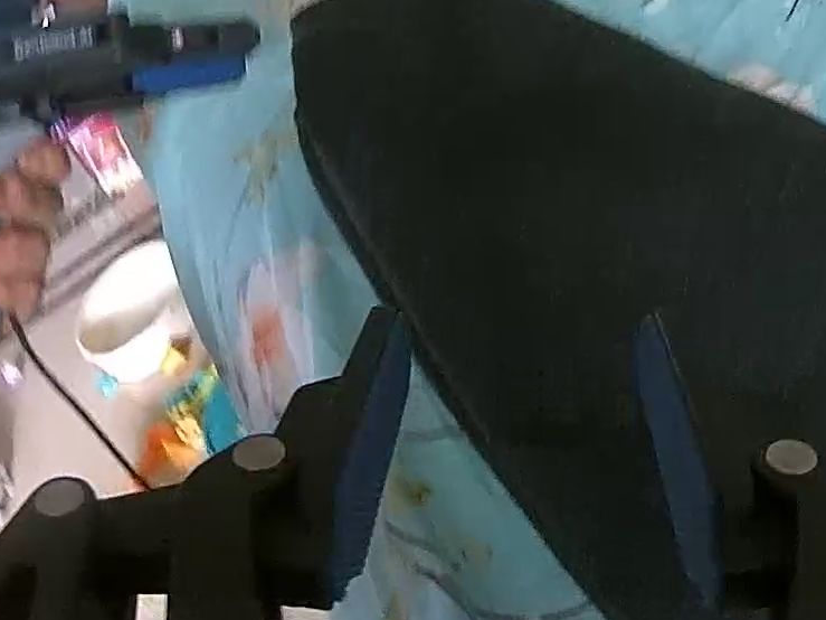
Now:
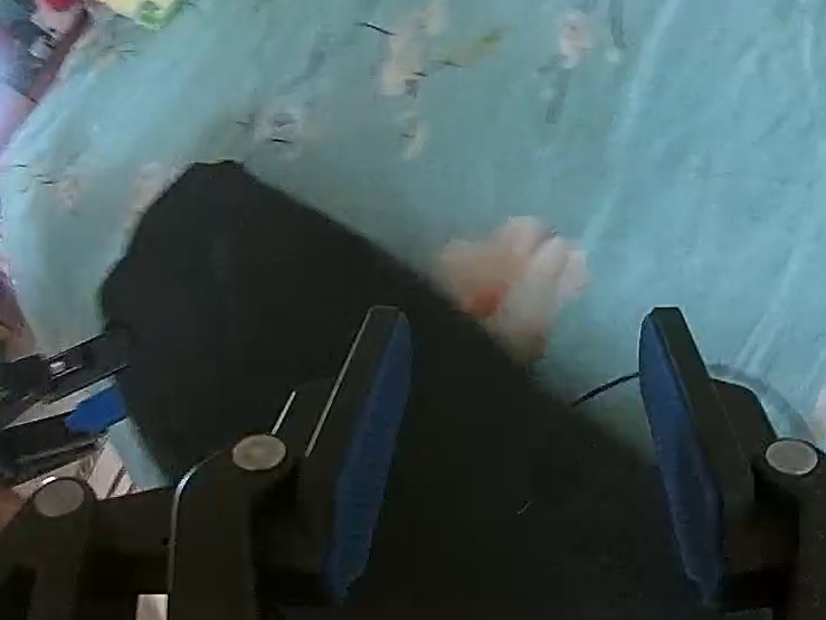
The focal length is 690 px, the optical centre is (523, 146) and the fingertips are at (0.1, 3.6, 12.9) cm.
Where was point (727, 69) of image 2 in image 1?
out of view
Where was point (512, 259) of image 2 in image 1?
[752, 86]
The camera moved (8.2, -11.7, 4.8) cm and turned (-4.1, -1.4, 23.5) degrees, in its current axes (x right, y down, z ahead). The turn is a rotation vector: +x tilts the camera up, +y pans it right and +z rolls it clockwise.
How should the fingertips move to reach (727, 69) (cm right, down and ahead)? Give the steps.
Match in image 1: out of view, so can't triangulate
Estimated depth ≈ 20.5 cm
Right of the camera ≈ 6.3 cm
Down from the camera ≈ -2.4 cm
From the fingertips = (right, down, depth) - fingertips = (6.3, -2.4, 20.5) - (0.1, 3.6, 12.9) = (6.2, -6.0, 7.6) cm
If I closed now, would that point be between the fingertips? no
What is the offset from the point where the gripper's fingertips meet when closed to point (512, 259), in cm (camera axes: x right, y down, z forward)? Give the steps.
Match in image 1: (752, 86)
Lens distortion: small
With the camera's turn undone = (752, 86) rotated by (4.1, 1.4, -23.5) degrees = (720, -56)
Shift in y = -56 - 259 = -315 px
Pixels from centre = -56 - 146 = -202 px
Depth = (focal length × move down - pixels from centre × move ahead) / shift = (690 × (-11.7) - (-202) × 4.8) / (-315) = (-8073 - (-969.6)) / (-315) = -7103.4 / (-315) = 22.6 cm
Right of the camera = (x - centre x) × depth / focal length = (512 - 523) × 22.6 / 690 = -0.4 cm
Down from the camera = (y - centre y) × depth / focal length = (259 - 146) × 22.6 / 690 = 3.7 cm
From the fingertips = (right, down, depth) - fingertips = (-0.4, 3.7, 22.6) - (0.1, 3.6, 12.9) = (-0.5, 0.1, 9.7) cm
If I closed now, would that point be between the fingertips? no
